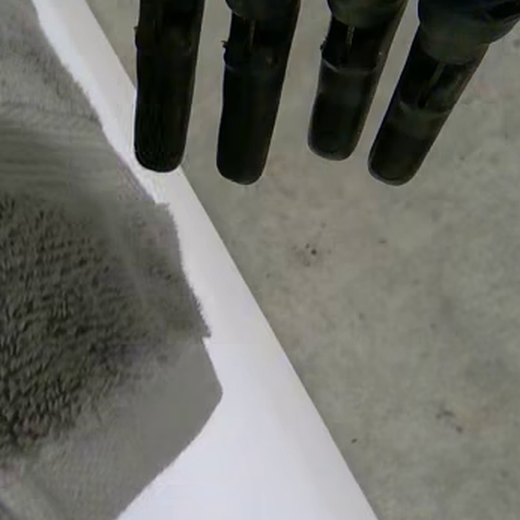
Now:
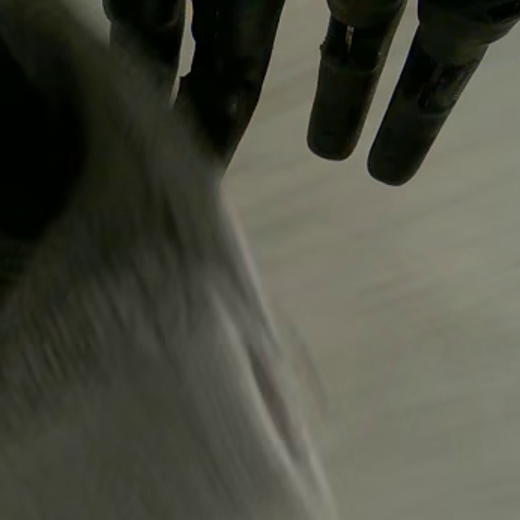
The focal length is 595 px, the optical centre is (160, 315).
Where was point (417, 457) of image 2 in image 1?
out of view
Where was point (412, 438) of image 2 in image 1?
out of view
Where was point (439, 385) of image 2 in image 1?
out of view
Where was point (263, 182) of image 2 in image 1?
out of view
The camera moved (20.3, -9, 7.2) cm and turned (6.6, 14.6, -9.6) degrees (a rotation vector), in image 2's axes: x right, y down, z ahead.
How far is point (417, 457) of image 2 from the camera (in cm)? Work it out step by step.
In image 1: out of view, so can't triangulate
Depth: about 50.3 cm
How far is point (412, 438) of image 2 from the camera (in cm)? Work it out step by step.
In image 1: out of view, so can't triangulate
Depth: about 50.6 cm
